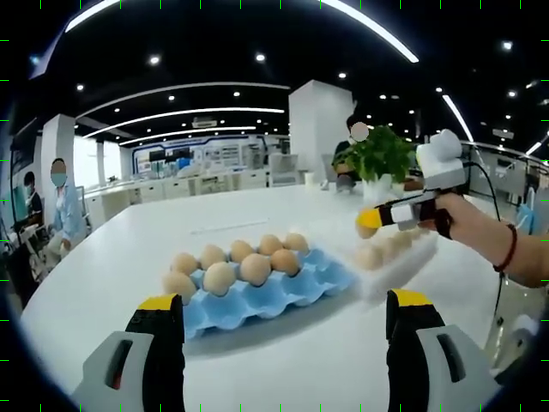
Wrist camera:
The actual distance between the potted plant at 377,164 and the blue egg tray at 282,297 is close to 66 cm.
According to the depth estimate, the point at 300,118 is 356 cm from the camera.
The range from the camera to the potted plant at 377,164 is 64 cm.
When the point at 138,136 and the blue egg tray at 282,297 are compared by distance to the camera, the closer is the blue egg tray at 282,297.
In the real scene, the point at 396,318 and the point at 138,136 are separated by 730 cm, point to point.
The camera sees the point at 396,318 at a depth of 7 cm.
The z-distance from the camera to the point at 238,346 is 15 cm.
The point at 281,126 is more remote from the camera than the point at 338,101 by 268 cm.
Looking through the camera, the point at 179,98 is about 346 cm away.
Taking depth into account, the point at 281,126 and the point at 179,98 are 359 cm apart.
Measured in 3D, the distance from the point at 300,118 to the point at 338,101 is 92 cm.
